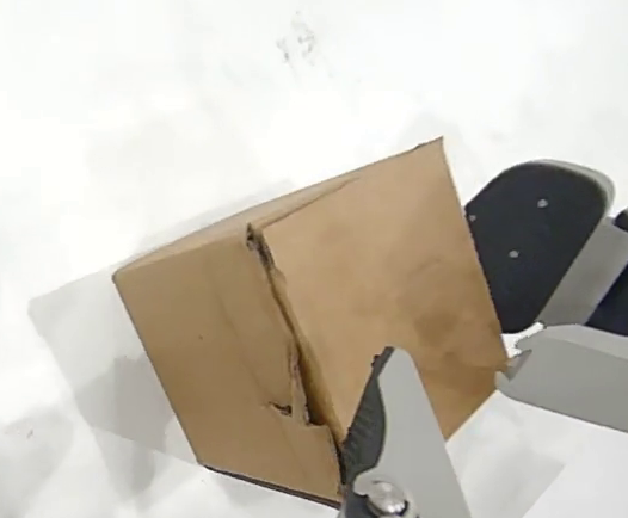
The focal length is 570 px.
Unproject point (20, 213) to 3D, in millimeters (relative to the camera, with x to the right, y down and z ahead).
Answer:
(-95, -17, 176)

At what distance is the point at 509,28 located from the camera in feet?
1.29

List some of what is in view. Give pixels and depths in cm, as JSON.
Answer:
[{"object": "carton", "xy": [356, 294], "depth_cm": 15.9}]

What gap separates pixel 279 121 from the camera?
26.0cm

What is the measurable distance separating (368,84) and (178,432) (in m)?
0.19

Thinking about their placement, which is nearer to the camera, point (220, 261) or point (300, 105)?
point (220, 261)

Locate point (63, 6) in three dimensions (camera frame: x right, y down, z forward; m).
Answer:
(-0.086, -0.090, 0.199)

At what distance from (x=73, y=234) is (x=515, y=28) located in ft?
1.02

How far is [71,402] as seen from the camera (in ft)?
0.58

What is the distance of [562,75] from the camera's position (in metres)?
0.43

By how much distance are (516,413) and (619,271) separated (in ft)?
0.57

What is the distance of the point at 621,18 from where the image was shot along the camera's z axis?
19.72 inches

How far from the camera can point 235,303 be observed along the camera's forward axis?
0.16 metres

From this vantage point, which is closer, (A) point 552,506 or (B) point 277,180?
(B) point 277,180

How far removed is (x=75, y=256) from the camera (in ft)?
0.61

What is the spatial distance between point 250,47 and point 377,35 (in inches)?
3.21

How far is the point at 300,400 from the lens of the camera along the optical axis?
0.510ft

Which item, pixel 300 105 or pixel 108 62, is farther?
pixel 300 105
